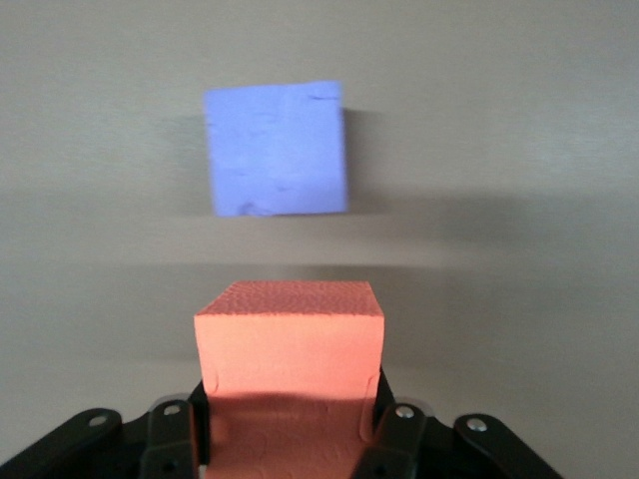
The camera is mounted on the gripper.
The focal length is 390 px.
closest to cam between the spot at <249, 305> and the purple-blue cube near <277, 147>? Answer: The spot at <249, 305>.
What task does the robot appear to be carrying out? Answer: Picking up or stacking blocks
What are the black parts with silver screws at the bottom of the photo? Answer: They are the fingers of a gripper.
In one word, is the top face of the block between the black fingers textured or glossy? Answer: Textured
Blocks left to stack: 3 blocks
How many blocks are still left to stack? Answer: There are 3 blocks left to stack.
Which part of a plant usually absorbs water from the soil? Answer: The roots
